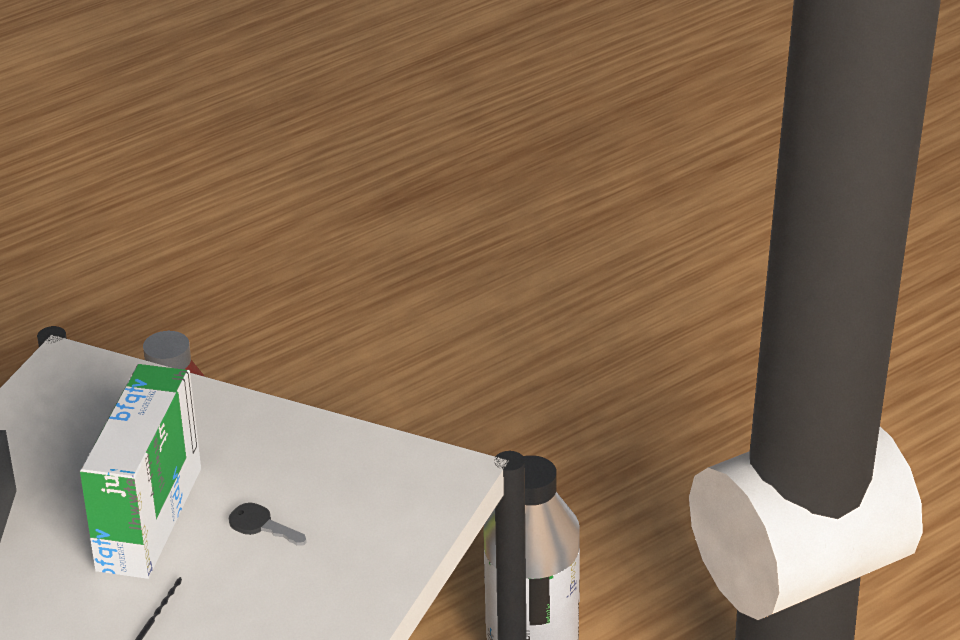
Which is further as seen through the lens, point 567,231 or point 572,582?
point 567,231

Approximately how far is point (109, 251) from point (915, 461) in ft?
2.084

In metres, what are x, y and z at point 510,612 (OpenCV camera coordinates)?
(0.017, 0.166, 1.371)

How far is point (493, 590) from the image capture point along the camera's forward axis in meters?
1.448

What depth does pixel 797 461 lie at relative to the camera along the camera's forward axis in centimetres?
125.7

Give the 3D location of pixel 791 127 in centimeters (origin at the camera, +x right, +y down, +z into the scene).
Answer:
(14.8, -9.1, 114.6)

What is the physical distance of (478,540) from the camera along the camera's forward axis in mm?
1581

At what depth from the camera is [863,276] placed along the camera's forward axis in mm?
1178

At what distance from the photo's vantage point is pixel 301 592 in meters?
1.234

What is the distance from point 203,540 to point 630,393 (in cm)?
50.4

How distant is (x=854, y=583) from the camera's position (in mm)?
1328

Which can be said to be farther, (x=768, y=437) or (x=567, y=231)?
(x=567, y=231)

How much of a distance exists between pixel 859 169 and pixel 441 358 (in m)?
0.643

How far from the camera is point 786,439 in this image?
4.107 ft

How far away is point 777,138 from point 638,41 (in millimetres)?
189

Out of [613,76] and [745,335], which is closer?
[745,335]

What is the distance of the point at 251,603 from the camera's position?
4.031 feet

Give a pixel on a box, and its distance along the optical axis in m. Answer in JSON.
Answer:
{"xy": [141, 471], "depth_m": 1.212}
